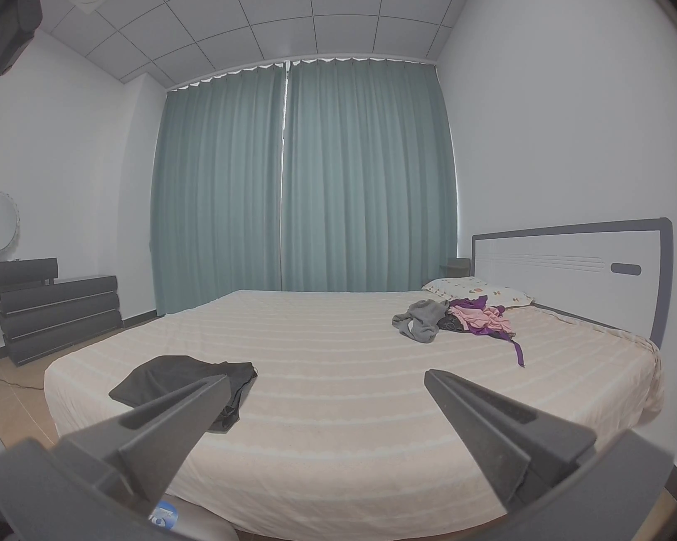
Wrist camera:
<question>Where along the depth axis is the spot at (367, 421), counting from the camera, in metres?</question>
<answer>0.346 m</answer>
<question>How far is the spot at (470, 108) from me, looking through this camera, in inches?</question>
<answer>56.7 in</answer>
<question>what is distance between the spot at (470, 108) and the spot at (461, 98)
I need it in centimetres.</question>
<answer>20.3 cm</answer>
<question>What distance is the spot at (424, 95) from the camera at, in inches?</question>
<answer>71.6 in</answer>
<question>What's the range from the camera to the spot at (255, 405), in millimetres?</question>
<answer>374 mm</answer>
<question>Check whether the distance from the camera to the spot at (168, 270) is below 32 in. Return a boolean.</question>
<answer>false</answer>
